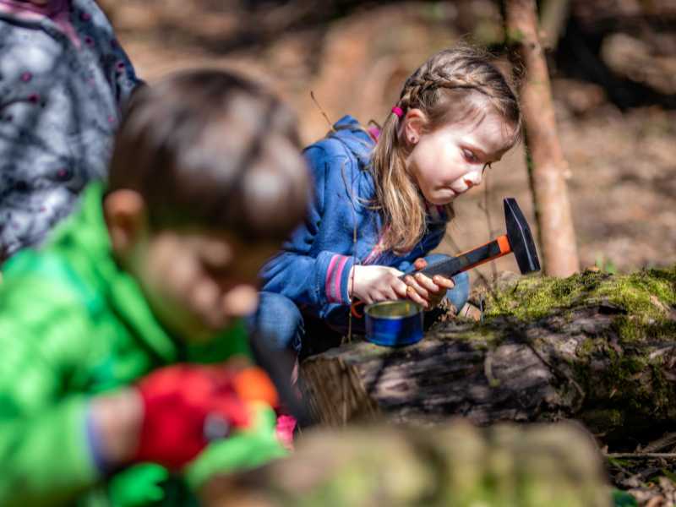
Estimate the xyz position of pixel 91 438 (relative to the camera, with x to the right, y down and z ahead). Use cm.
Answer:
(-40, 30, 116)

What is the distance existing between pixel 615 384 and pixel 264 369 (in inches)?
44.3

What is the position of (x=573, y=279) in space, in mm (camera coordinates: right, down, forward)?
(932, 102, 2869)

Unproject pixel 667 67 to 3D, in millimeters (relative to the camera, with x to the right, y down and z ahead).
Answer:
(3185, -1803, 7012)

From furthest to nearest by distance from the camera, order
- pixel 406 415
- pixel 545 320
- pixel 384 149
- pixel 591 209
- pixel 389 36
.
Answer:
pixel 389 36, pixel 591 209, pixel 384 149, pixel 545 320, pixel 406 415

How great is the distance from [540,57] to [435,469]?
2710 mm

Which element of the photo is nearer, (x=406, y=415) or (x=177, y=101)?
(x=177, y=101)

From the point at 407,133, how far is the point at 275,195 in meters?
1.61

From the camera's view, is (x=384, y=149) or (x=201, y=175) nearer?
(x=201, y=175)

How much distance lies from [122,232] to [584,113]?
6070mm

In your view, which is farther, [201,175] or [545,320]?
[545,320]

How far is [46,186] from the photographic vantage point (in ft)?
7.09

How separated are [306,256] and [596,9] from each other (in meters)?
6.29

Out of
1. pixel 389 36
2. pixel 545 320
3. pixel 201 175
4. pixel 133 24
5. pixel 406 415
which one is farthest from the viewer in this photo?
pixel 133 24

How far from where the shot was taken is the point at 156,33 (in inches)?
348

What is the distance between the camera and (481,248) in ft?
8.43

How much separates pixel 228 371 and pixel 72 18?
4.98 ft

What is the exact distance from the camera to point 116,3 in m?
9.38

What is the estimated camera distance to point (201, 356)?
1492 millimetres

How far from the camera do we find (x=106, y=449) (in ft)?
3.82

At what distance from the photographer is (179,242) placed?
1.23 metres

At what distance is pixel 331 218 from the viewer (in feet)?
9.27

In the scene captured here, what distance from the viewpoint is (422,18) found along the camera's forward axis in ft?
25.5
